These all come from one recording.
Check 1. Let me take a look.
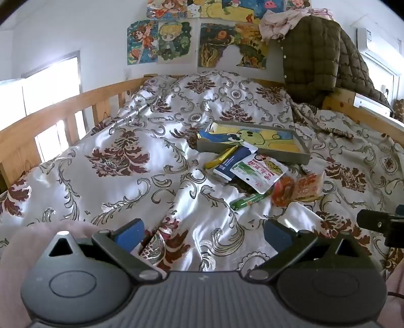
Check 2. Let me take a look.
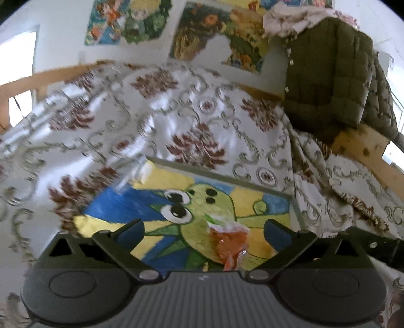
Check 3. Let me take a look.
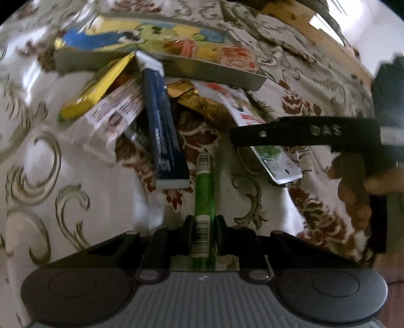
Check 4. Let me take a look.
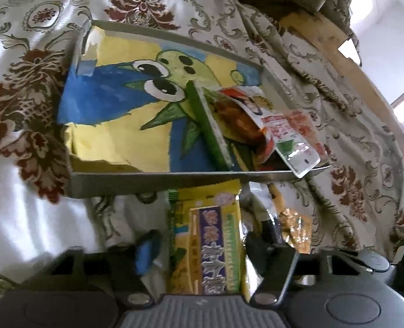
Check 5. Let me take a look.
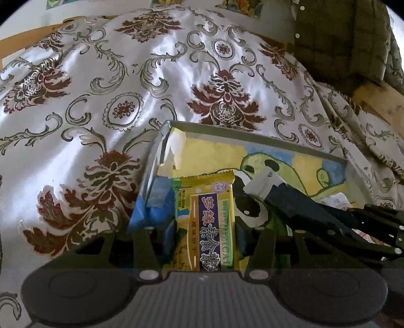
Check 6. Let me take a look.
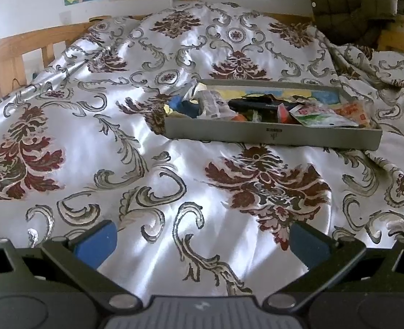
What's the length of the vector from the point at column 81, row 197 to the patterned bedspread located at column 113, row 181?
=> 5.6 cm.
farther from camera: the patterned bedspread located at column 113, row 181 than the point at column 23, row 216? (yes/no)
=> Yes.
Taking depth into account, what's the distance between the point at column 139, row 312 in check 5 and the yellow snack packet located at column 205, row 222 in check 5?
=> 9.4 cm.
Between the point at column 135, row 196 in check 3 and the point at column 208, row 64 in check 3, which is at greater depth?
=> The point at column 208, row 64 in check 3.
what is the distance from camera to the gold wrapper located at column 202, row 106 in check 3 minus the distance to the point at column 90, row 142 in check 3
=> 10.2 cm.
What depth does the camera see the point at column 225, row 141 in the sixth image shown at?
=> 40.8 cm.
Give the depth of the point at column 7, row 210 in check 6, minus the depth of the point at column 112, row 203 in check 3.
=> 7.7 cm.
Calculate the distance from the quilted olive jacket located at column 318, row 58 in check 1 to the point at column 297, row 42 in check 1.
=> 19.1 cm.
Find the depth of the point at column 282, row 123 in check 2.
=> 71.9 cm.
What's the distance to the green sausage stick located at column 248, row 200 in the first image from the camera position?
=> 36.5 cm.
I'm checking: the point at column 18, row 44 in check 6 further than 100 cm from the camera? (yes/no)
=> No.
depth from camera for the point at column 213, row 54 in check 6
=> 73.1 cm.
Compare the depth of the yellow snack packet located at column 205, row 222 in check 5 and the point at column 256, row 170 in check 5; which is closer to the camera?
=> The yellow snack packet located at column 205, row 222 in check 5.
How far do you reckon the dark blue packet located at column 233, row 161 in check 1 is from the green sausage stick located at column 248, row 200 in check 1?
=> 11.6 cm.
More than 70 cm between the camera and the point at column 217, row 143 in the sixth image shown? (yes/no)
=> No.
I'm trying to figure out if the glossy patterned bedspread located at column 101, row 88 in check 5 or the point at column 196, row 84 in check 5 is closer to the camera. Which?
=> The glossy patterned bedspread located at column 101, row 88 in check 5.
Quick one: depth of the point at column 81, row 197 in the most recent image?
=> 25.6 cm.
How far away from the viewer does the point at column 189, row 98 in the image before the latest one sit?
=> 32.0 cm.
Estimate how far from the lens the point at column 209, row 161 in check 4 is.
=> 21.9 cm.
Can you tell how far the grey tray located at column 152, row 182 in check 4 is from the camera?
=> 14.6 cm.
